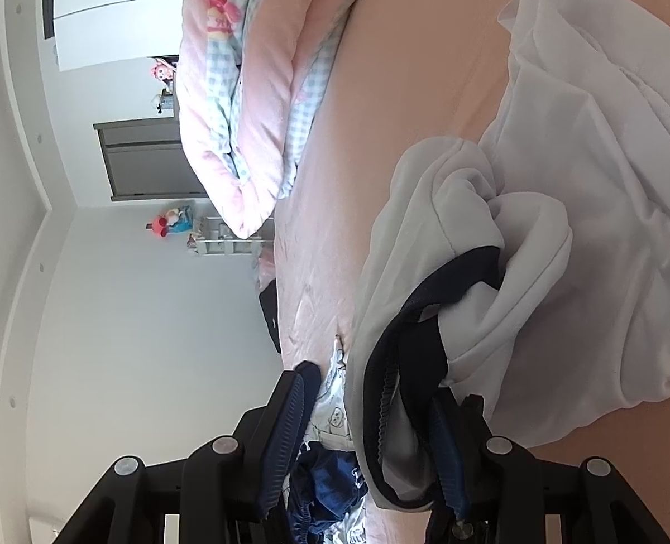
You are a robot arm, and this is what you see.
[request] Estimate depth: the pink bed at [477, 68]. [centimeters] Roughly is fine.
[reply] The depth is 21 cm.
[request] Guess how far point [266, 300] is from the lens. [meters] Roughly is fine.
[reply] Depth: 2.36 m.
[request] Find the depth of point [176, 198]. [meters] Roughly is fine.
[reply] Maybe 2.76 m.
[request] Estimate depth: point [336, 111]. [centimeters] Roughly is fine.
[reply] I'd say 60 cm.
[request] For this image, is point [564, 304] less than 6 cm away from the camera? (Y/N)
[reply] N
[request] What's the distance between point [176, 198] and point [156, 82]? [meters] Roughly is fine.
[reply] Roughly 1.15 m in a straight line.
